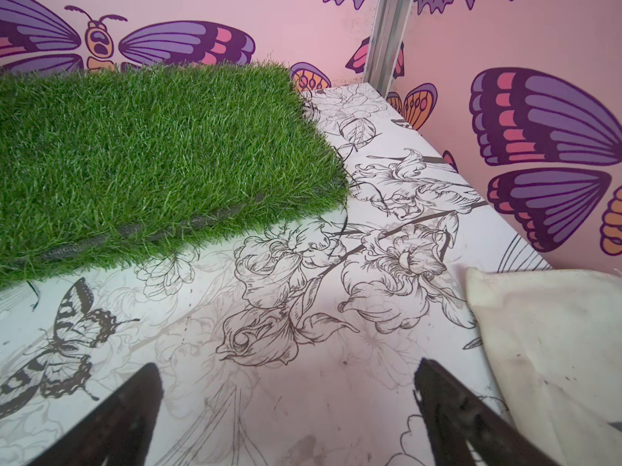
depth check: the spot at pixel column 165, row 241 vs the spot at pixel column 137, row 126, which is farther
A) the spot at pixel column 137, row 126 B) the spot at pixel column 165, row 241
A) the spot at pixel column 137, row 126
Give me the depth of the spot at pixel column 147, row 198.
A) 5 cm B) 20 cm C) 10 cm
B) 20 cm
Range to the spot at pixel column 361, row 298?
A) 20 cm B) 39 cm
A) 20 cm
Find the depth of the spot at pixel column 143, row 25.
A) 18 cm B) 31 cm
B) 31 cm
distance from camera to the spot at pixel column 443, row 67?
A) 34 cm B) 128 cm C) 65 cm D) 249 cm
A) 34 cm
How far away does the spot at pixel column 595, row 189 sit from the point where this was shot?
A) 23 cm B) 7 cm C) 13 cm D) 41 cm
A) 23 cm
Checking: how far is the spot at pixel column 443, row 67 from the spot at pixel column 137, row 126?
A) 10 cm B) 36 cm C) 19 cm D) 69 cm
B) 36 cm
